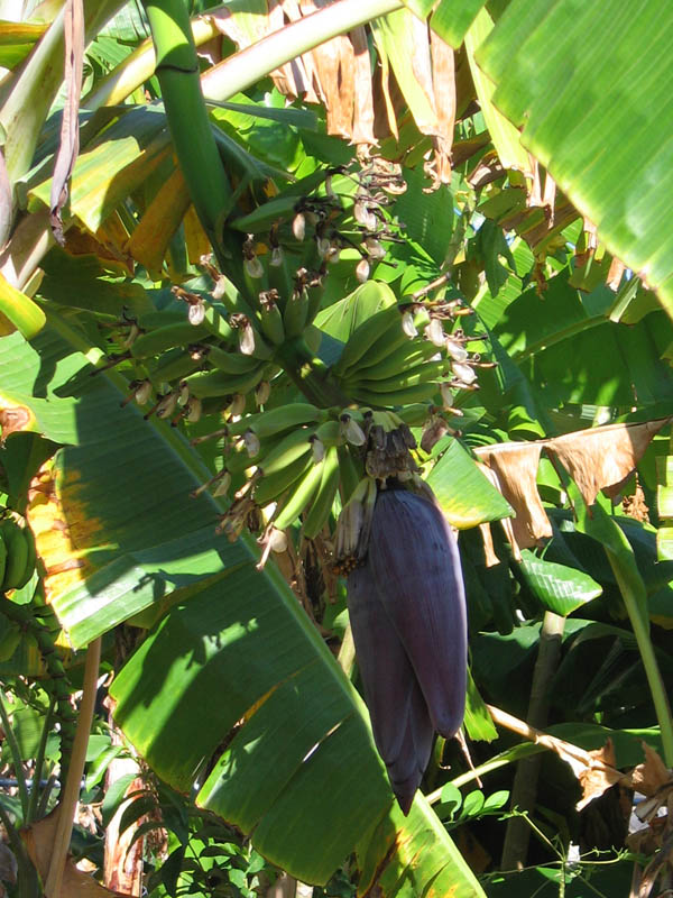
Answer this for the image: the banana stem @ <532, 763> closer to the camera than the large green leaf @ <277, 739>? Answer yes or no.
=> no
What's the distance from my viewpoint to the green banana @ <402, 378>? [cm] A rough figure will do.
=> around 127 centimetres
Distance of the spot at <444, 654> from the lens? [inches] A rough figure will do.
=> around 43 inches
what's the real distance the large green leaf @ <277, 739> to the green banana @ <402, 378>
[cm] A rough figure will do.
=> around 42 centimetres
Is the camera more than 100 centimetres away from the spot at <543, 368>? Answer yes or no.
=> yes
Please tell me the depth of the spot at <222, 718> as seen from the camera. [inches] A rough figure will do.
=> around 56 inches
